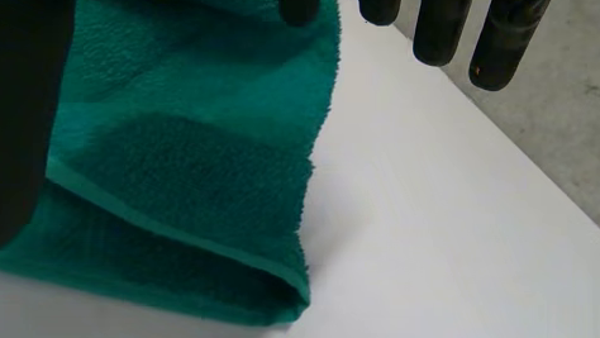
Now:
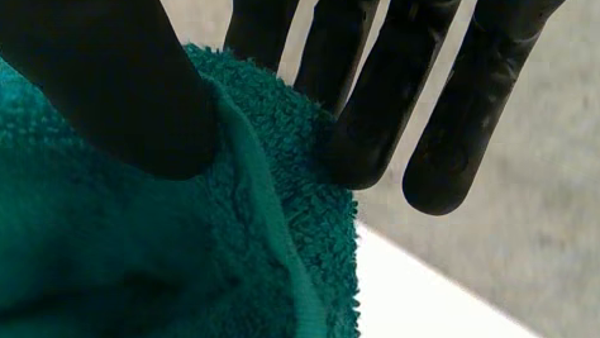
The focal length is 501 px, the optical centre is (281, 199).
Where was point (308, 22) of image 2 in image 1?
out of view
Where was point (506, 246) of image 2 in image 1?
[550, 89]
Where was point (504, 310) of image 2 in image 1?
[526, 152]
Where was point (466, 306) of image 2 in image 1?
[494, 138]
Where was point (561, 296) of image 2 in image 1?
[586, 148]
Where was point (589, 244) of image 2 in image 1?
out of view
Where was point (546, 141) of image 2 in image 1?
out of view
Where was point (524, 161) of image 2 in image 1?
out of view
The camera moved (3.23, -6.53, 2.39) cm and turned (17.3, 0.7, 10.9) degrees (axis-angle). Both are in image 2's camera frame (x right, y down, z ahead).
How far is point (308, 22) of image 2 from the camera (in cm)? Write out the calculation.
Same point in image 1: out of view, so can't triangulate
Estimated depth ≈ 66.7 cm
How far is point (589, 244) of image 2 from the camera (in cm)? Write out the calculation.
Same point in image 1: out of view, so can't triangulate
Estimated depth ≈ 58.0 cm
